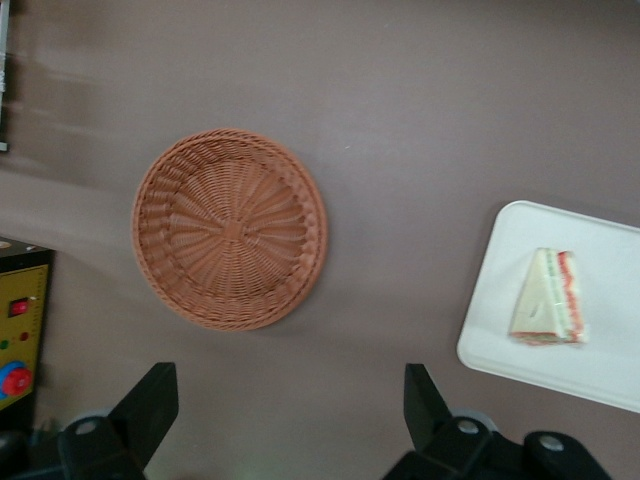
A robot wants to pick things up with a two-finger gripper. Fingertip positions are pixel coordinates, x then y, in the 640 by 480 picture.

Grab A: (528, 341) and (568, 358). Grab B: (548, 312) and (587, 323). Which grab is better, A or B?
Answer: B

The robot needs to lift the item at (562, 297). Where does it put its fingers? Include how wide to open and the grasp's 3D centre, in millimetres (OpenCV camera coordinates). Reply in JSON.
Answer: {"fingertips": [[542, 314], [589, 329]], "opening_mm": 66, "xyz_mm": [337, 106, 534]}

